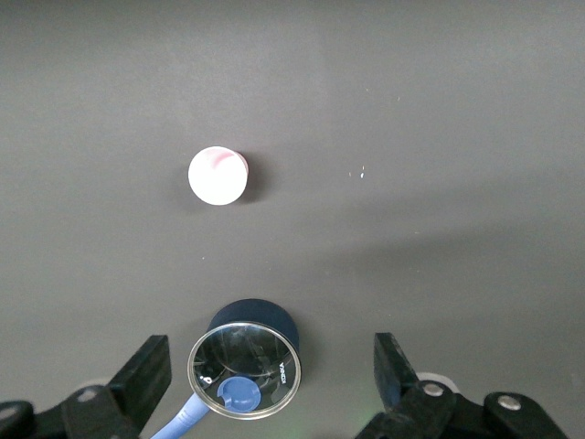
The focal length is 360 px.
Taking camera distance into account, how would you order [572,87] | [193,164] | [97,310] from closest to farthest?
[193,164] → [572,87] → [97,310]

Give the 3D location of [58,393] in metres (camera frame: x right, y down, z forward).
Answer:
(-0.439, 0.316, 0.651)

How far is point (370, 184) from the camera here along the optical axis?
21.20 inches

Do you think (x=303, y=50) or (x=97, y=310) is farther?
(x=97, y=310)

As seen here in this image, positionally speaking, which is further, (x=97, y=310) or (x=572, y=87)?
(x=97, y=310)

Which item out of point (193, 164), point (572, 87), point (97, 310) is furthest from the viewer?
point (97, 310)

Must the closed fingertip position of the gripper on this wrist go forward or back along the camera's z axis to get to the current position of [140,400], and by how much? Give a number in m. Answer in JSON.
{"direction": "back", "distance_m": 0.041}

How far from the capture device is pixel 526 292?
1.897 feet

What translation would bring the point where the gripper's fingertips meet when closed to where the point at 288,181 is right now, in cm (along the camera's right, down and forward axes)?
(0.0, -12.6, 37.6)

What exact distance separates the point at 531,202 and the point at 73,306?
2.519 ft

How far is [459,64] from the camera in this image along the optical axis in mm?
492

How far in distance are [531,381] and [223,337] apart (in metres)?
0.545

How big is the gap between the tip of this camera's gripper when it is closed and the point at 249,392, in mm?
370

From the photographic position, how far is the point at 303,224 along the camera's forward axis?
0.558 m

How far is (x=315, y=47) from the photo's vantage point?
0.490 metres

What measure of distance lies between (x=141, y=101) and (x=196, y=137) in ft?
0.305

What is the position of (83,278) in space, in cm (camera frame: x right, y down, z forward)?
(-35.6, 9.3, 59.0)

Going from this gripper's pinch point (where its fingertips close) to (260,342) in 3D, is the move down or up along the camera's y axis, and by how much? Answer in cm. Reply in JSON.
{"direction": "down", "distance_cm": 12.0}

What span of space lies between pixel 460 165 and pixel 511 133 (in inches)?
3.32

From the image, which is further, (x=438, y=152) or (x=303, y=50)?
(x=438, y=152)

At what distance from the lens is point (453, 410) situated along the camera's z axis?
0.323ft

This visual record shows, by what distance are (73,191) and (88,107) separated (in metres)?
0.133

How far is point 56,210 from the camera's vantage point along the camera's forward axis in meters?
0.561

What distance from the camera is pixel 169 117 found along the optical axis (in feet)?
1.706

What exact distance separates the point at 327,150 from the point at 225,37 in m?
0.213

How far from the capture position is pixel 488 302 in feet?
1.917

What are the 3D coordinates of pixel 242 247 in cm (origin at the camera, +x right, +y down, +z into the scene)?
(-8.5, 3.9, 57.0)
